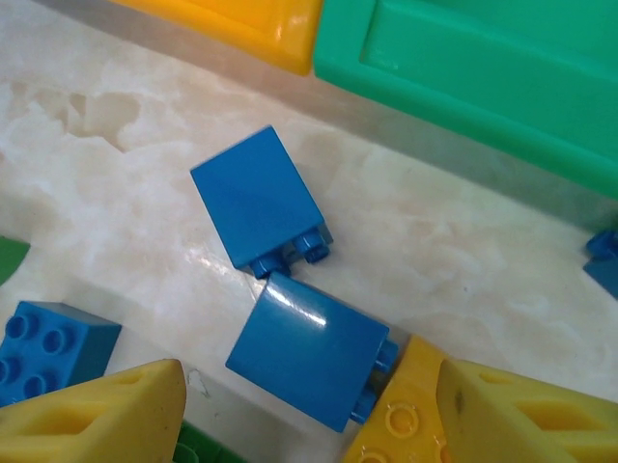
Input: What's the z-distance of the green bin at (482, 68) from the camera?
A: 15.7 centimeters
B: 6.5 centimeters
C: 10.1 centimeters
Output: C
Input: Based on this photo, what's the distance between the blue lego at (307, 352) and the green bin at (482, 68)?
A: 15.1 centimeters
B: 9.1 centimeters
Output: B
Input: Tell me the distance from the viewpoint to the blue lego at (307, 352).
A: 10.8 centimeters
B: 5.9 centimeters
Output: A
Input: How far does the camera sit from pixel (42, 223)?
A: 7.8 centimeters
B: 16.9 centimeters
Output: B
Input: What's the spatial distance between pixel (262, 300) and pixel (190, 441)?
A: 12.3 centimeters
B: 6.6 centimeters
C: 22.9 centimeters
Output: B
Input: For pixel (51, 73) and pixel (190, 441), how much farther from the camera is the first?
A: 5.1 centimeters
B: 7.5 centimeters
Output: A
